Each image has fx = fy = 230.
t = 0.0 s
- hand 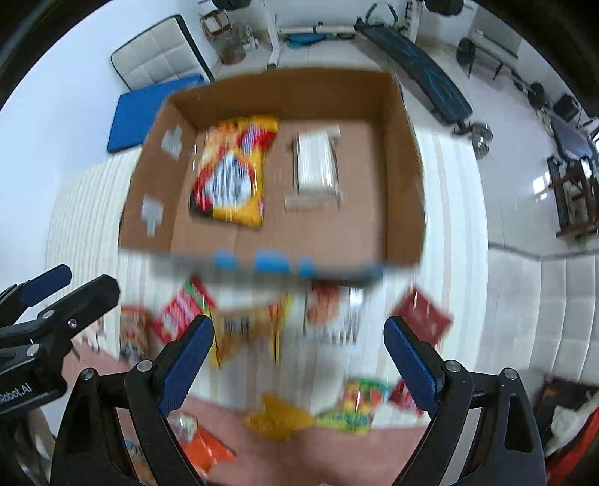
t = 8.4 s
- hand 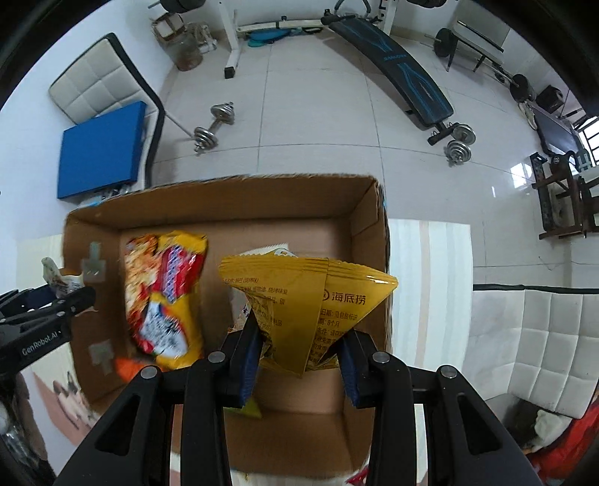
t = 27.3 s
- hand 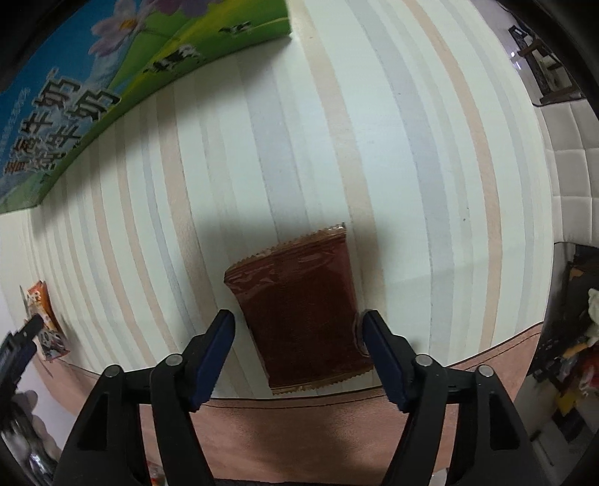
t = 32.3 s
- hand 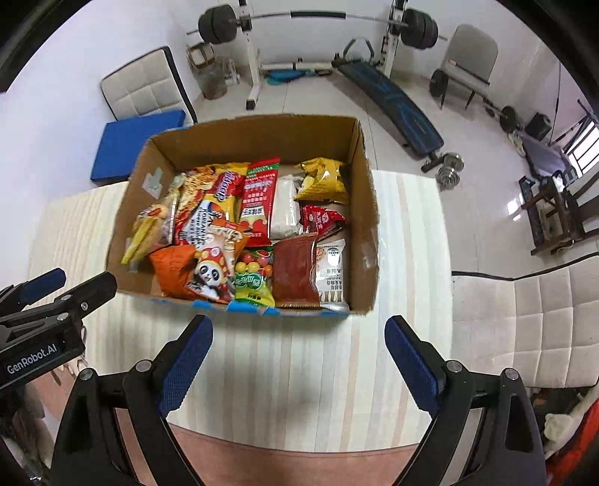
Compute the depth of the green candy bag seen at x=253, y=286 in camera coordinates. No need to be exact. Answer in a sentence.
I'd say 0.28 m.

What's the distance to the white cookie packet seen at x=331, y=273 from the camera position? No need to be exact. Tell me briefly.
Roughly 0.29 m from the viewpoint.

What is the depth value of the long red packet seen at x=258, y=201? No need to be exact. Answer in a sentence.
That's 0.31 m.

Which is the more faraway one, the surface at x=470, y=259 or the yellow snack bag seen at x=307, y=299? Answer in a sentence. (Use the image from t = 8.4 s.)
The surface at x=470, y=259 is the more distant one.

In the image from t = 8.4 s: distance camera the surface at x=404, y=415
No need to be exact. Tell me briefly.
About 0.04 m.

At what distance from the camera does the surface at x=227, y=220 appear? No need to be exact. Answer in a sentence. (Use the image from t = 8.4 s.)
I'd estimate 0.24 m.

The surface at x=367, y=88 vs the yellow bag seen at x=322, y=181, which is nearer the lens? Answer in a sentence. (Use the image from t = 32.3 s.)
Pretty sure it's the yellow bag seen at x=322, y=181.

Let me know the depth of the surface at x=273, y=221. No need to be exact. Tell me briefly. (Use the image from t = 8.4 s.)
Approximately 0.24 m.

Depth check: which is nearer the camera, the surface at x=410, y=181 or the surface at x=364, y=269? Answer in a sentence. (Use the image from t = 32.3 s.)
It looks like the surface at x=364, y=269 is nearer.

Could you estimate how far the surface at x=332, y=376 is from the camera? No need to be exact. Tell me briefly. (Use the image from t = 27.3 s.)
Somewhere near 0.10 m.

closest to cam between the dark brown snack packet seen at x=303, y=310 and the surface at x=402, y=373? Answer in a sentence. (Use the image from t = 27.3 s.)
That's the surface at x=402, y=373.

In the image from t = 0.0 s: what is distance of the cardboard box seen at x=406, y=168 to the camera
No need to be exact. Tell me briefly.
Estimated at 0.21 m.

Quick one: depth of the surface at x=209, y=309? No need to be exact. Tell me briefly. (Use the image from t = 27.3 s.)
Roughly 0.10 m.

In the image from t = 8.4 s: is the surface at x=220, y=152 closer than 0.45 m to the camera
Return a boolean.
false

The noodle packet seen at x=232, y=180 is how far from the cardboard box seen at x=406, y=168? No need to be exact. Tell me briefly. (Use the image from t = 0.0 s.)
Approximately 0.21 m.

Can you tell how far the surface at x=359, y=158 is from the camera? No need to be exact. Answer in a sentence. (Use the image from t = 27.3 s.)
It's about 0.08 m away.

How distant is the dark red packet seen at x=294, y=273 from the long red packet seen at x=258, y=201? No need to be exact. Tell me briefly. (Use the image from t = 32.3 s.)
approx 0.11 m

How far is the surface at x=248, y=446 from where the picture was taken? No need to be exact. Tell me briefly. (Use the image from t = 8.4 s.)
Roughly 0.16 m.

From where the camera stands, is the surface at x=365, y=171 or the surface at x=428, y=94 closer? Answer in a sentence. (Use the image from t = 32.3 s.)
The surface at x=365, y=171 sits closer.

